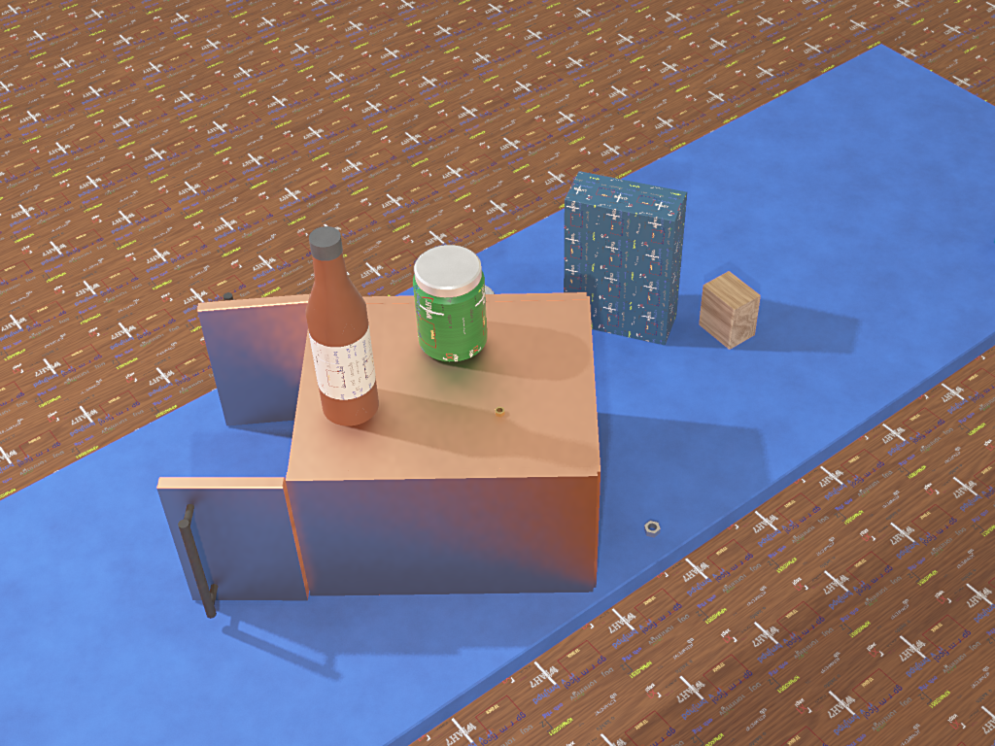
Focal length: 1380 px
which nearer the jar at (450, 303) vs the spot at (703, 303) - The jar at (450, 303).
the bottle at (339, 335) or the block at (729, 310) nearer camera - The bottle.
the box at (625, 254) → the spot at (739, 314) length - 0.17 meters.
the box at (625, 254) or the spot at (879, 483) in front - The box at (625, 254).
